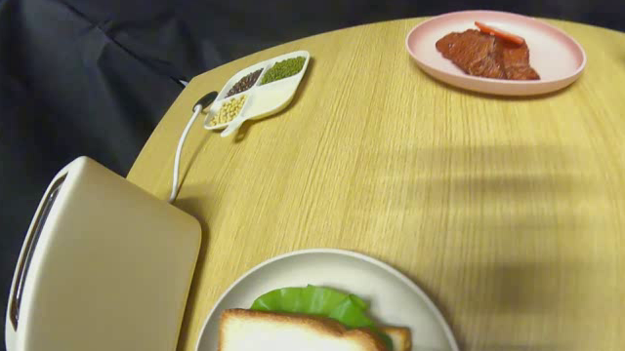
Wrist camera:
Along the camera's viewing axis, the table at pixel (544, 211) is 18.8 centimeters out.
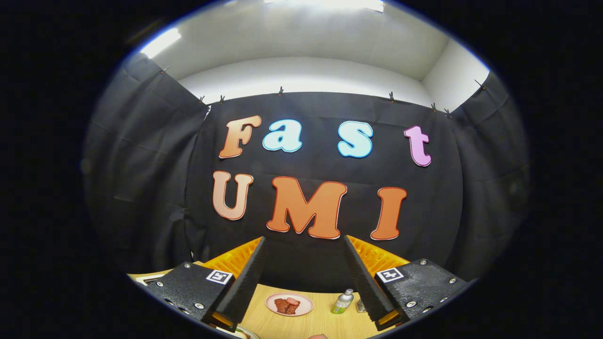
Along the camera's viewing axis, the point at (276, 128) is 77.7 centimeters out.
